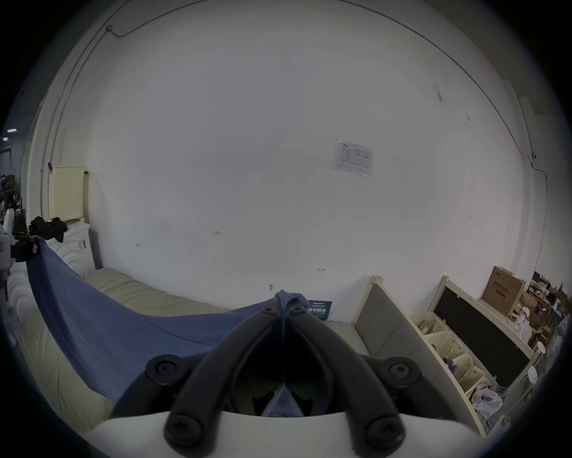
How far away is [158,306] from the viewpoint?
74.9cm

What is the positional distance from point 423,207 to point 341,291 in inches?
30.43

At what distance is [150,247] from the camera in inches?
35.42

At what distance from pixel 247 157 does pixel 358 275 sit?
930 mm

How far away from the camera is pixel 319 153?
802 mm

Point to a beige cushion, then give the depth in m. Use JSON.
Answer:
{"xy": [149, 295], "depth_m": 0.812}

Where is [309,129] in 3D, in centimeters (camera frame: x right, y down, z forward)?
(11.7, -51.5, 77.1)

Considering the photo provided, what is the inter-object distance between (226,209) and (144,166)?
668 millimetres

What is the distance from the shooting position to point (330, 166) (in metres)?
0.818

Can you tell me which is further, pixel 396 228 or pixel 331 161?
pixel 396 228

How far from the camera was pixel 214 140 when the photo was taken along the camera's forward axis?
0.776 meters

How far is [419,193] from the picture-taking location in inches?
33.02

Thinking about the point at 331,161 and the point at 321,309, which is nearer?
the point at 331,161

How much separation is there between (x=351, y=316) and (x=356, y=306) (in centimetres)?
9.8

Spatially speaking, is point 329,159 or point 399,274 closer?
point 329,159

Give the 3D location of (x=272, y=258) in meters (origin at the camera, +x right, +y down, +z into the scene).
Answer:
(-0.077, 0.165, 0.924)

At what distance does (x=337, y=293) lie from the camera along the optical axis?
982 mm

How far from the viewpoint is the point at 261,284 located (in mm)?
960
